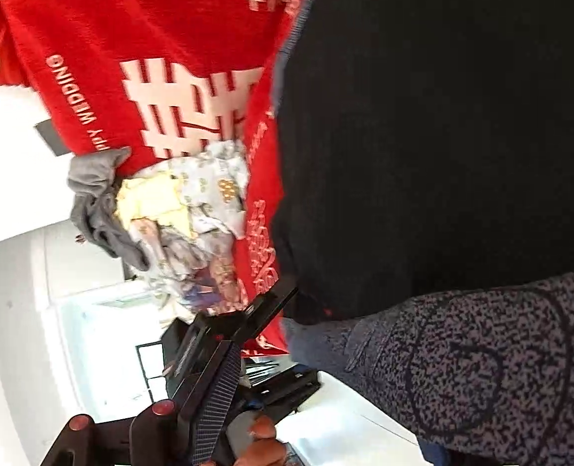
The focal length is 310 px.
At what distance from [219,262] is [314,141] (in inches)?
30.33

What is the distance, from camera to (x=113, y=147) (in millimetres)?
754

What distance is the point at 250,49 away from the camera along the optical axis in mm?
474

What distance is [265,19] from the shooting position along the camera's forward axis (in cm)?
39.7

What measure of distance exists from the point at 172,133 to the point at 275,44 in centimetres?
36.5

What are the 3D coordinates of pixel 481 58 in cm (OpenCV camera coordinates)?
(7.1, -7.0, 8.6)

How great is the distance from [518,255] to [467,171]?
3.9 centimetres

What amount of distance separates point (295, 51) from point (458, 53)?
21.5 centimetres

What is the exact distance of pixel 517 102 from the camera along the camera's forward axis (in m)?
0.08

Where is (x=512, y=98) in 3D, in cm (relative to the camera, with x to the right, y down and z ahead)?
(7.7, -5.1, 7.9)

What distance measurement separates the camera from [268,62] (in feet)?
1.66

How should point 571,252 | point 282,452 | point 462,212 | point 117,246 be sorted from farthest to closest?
1. point 117,246
2. point 282,452
3. point 462,212
4. point 571,252

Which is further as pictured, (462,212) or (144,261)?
(144,261)

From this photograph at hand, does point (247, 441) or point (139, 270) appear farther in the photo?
point (139, 270)

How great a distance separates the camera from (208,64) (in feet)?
1.61

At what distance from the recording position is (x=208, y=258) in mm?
918

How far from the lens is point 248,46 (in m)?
0.46
